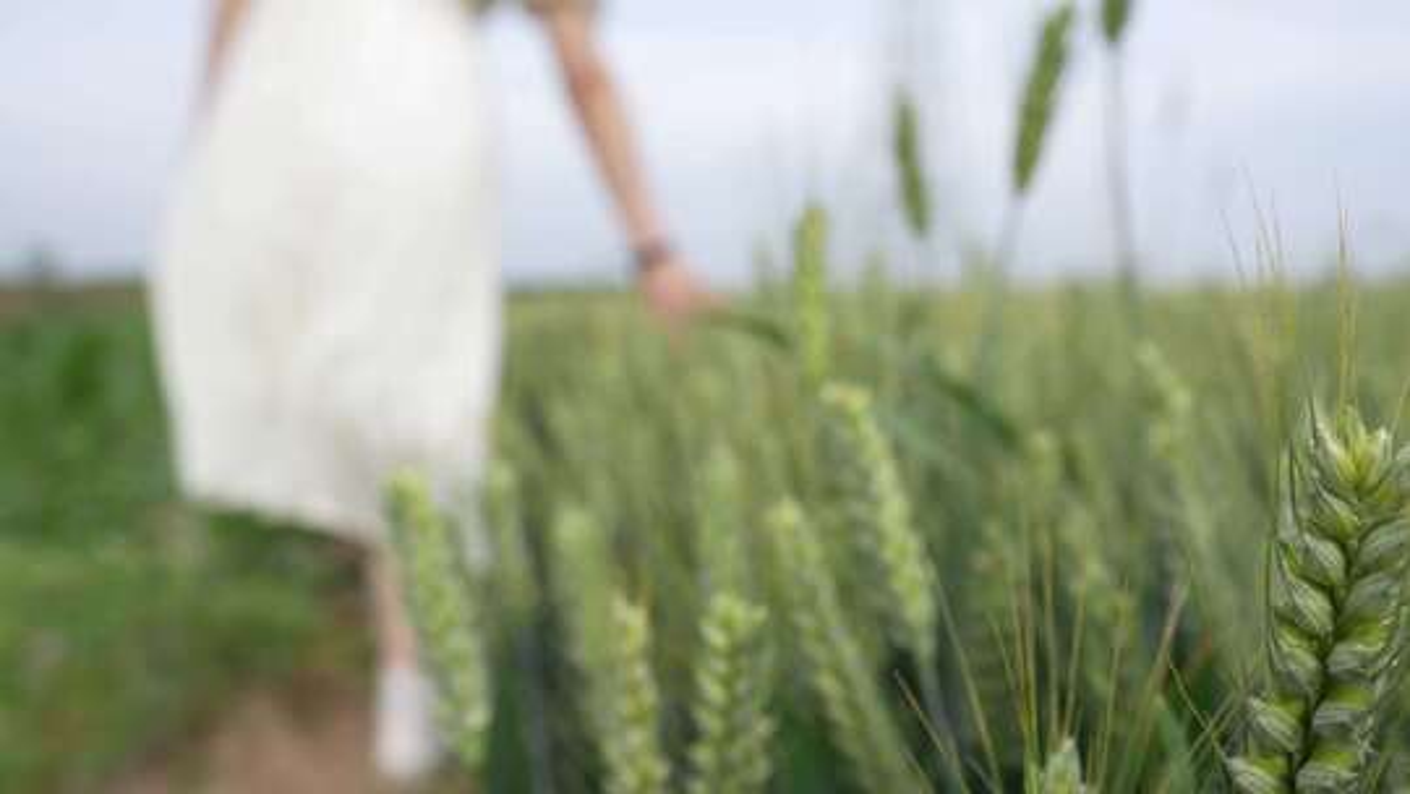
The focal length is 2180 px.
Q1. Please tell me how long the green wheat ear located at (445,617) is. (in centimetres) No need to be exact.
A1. 8 centimetres

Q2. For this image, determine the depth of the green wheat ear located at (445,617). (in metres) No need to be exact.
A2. 0.62 metres

